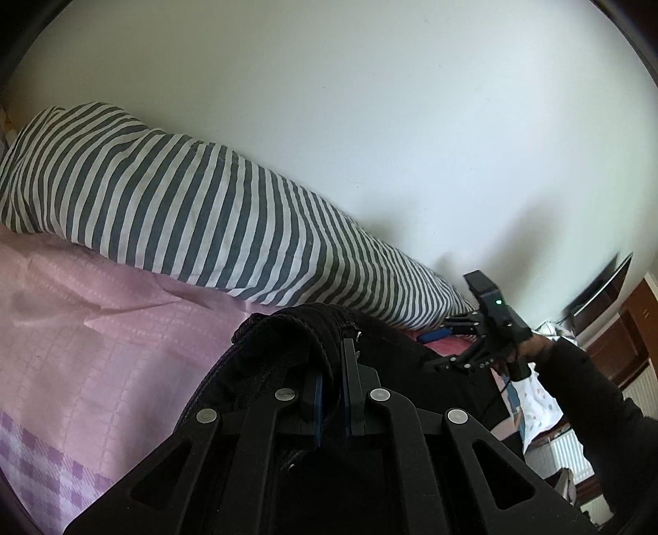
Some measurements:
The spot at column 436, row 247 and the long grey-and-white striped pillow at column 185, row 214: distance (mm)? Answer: 531
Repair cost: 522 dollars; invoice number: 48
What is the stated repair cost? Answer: 522 dollars
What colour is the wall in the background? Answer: The wall is white.
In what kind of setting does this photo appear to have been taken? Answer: It appears to have been taken indoors, in a bedroom.
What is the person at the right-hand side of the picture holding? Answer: The person is holding a black hand-held device.
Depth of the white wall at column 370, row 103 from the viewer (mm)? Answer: 329
